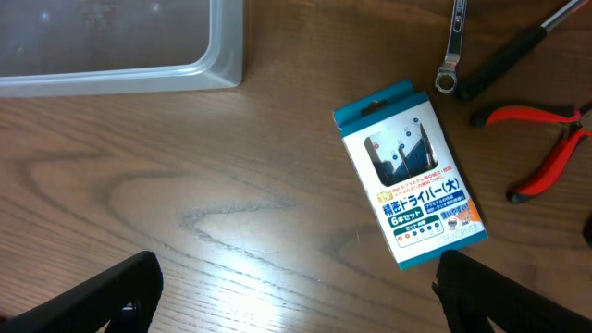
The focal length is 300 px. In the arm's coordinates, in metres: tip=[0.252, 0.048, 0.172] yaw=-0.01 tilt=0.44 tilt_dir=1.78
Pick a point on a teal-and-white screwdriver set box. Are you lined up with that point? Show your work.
Teal-and-white screwdriver set box: at (412, 176)
Where the gripper would land: (313, 202)
Gap right in the image ~ 0.082 m
Gap up in the image ~ 0.027 m
Image right, in the arm's axes = (cos(yaw), sin(yaw)) = (cos(-0.01), sin(-0.01)) = (1.000, -0.010)
Image up, in the arm's axes = (-sin(yaw), cos(yaw)) = (0.010, 1.000)
Move = gap right * image right + gap up * image up = 0.082 * (1.000, -0.010) + 0.027 * (0.010, 1.000) = (0.082, 0.026) m
Goal = tip + move = (0.252, 0.048) + (0.082, 0.026) = (0.334, 0.074) m
Length of the move = sqrt(0.082**2 + 0.026**2) = 0.086 m
Lined up (within 0.02 m)? 0.086 >= 0.02, so no
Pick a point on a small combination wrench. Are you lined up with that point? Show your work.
Small combination wrench: at (453, 46)
Where the gripper would land: (313, 202)
Gap right in the image ~ 0.120 m
Gap up in the image ~ 0.138 m
Image right, in the arm's axes = (cos(yaw), sin(yaw)) = (cos(-0.01), sin(-0.01)) = (1.000, -0.010)
Image up, in the arm's axes = (-sin(yaw), cos(yaw)) = (0.010, 1.000)
Move = gap right * image right + gap up * image up = 0.120 * (1.000, -0.010) + 0.138 * (0.010, 1.000) = (0.121, 0.137) m
Goal = tip + move = (0.252, 0.048) + (0.121, 0.137) = (0.373, 0.185) m
Length of the move = sqrt(0.121**2 + 0.137**2) = 0.183 m
Lined up (within 0.02 m)? 0.183 >= 0.02, so no
